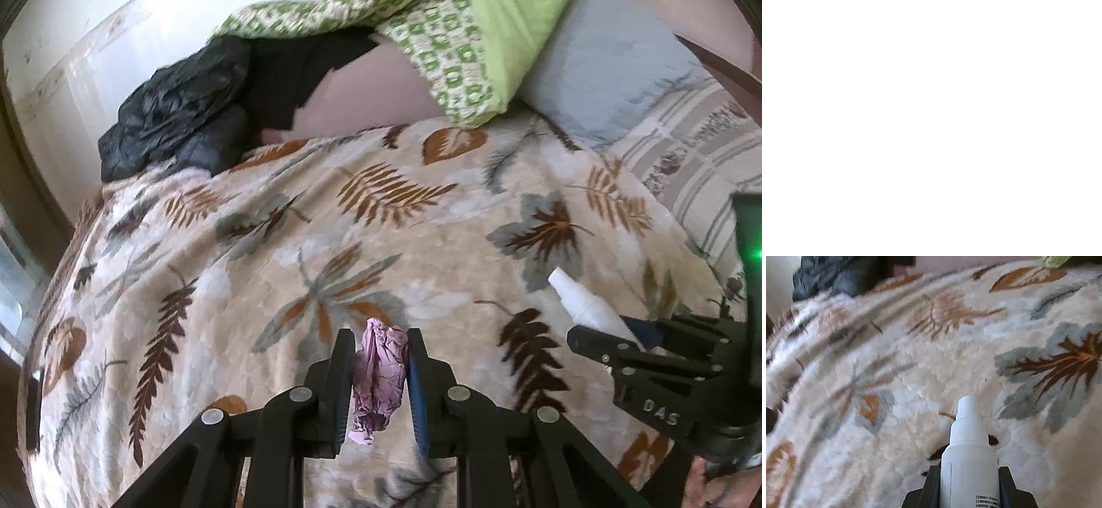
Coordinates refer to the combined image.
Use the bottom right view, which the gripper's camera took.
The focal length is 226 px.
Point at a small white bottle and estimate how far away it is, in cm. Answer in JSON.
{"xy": [969, 490], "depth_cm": 9.2}
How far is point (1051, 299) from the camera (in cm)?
29.5
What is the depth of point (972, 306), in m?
0.326
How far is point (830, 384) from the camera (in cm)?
29.3
